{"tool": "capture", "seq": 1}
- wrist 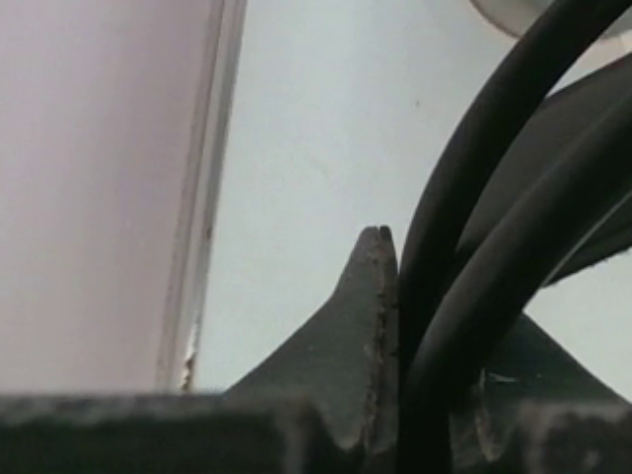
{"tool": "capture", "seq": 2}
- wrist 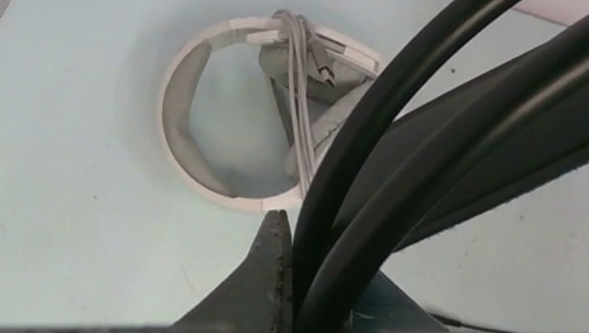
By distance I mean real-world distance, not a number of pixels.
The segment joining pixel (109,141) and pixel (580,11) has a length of 518 mm.
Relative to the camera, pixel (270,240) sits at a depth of 121 mm.
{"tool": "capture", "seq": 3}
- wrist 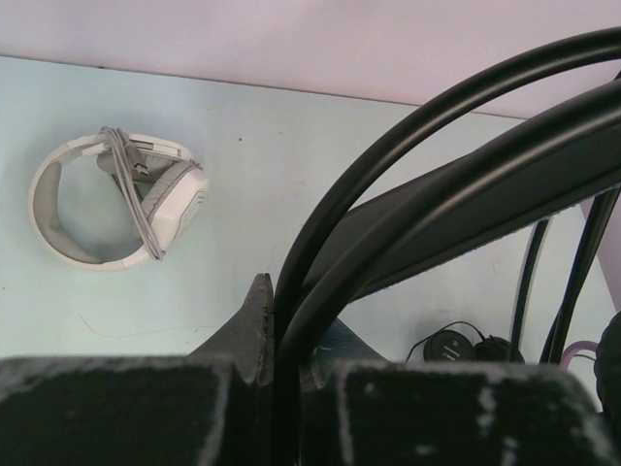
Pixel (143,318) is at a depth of 514 mm.
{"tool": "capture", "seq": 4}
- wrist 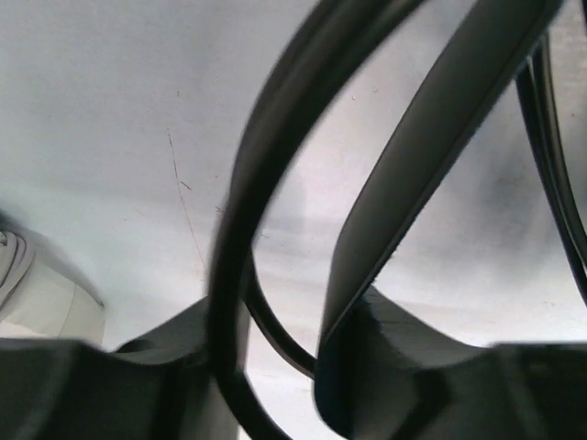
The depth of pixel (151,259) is 237 mm.
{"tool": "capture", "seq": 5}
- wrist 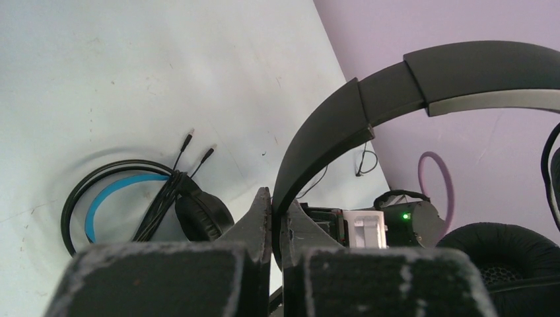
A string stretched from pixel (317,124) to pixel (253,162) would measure 495 mm.
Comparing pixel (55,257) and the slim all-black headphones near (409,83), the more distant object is pixel (55,257).
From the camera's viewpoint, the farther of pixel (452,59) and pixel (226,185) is pixel (226,185).
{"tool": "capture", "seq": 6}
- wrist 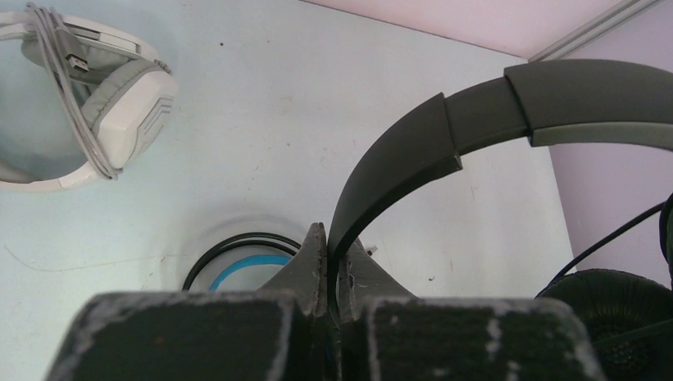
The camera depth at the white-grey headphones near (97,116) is 321 mm.
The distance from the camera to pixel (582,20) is 687 mm.
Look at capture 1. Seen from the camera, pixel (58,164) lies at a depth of 573 mm.
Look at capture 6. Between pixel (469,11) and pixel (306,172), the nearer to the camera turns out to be pixel (306,172).
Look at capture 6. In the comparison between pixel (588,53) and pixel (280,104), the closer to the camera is pixel (280,104).
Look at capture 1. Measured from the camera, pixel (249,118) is 575 mm away.
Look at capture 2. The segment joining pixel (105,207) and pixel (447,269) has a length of 304 mm.
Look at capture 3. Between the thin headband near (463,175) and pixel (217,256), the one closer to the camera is the thin headband near (463,175).
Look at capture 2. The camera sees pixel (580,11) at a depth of 642 mm.
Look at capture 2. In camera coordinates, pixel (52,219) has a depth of 495 mm.
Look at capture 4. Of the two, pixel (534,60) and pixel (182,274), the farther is pixel (182,274).
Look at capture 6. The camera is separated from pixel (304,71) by 534 mm.
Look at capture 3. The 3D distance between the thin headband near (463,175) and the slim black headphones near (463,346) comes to 577 mm.
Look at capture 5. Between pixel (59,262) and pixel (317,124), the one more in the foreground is pixel (317,124).
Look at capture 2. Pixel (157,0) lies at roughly 589 mm from the camera.
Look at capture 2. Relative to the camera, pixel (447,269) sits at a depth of 531 mm.
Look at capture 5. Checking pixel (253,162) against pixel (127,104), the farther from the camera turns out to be pixel (253,162).
